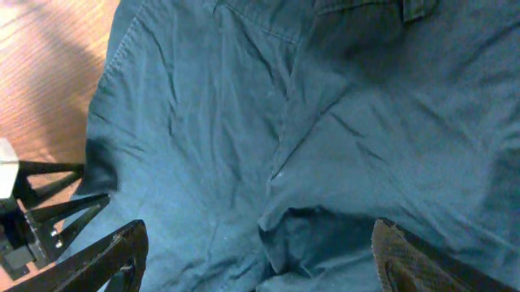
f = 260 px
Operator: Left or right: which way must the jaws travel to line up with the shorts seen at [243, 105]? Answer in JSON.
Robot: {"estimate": "left"}
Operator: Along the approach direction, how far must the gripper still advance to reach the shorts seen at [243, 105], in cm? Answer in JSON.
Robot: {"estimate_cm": 17.0}
